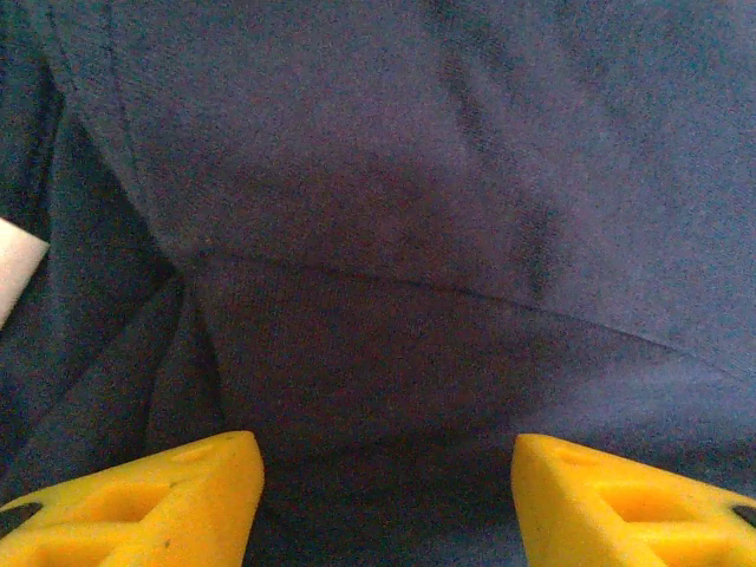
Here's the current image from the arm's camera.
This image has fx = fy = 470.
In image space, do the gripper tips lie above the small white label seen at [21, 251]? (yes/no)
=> No.
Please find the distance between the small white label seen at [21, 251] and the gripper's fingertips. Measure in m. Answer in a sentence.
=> The separation between the fingertips and the small white label seen at [21, 251] measures 0.080m.
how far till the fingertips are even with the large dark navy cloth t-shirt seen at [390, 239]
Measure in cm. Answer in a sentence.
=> The large dark navy cloth t-shirt seen at [390, 239] lies ahead of the gripper tips, along the gripper axis, by 1.9cm.
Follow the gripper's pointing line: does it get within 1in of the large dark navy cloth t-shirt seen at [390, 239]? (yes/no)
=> No.
